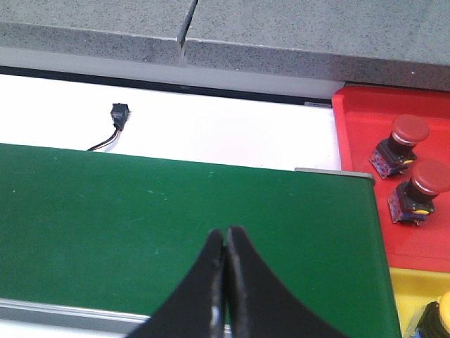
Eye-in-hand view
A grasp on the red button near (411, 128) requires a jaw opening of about 37mm.
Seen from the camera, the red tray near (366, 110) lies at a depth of 489mm.
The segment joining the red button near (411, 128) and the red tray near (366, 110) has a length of 118mm.
